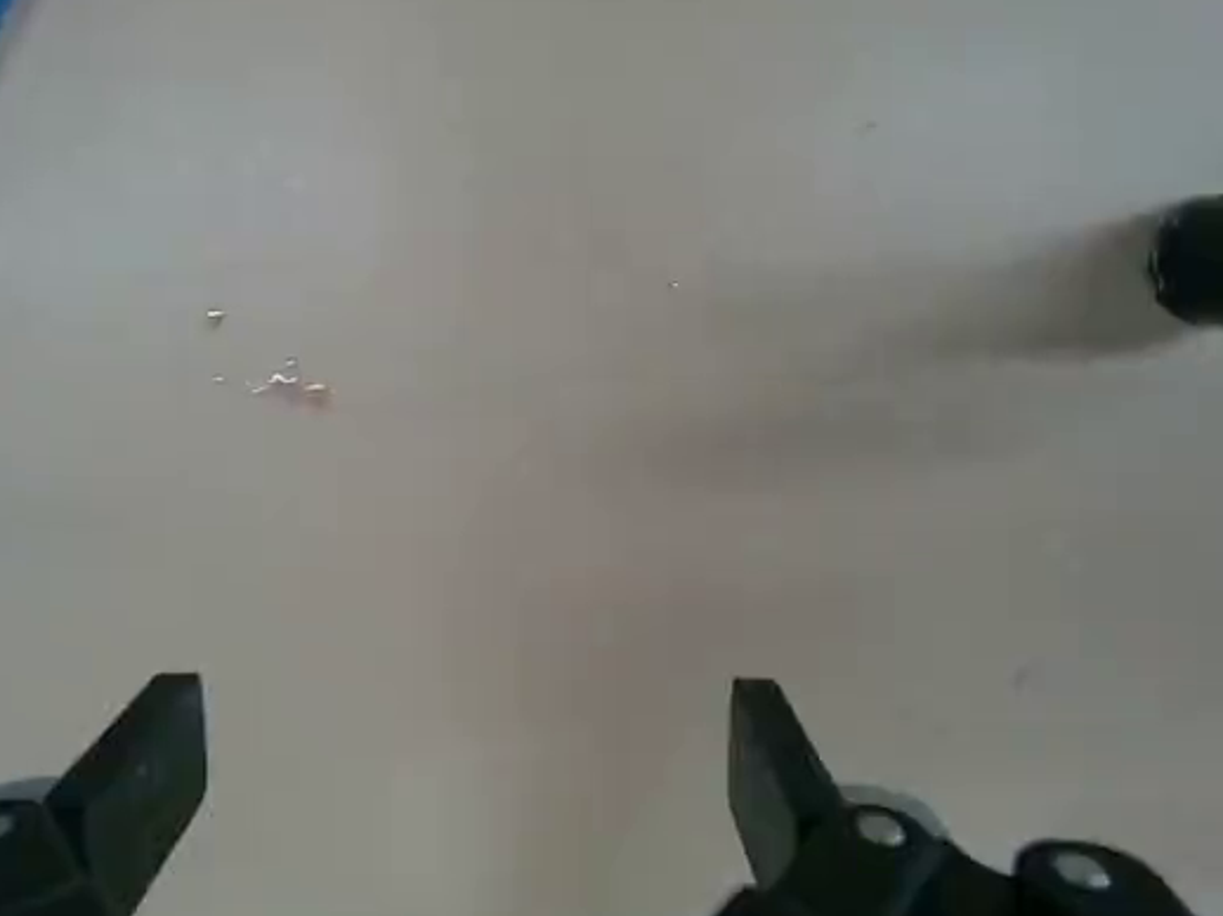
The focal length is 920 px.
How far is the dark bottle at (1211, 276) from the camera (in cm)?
57.2
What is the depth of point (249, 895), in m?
0.666
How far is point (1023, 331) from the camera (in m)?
0.602
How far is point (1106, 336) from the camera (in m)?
0.603
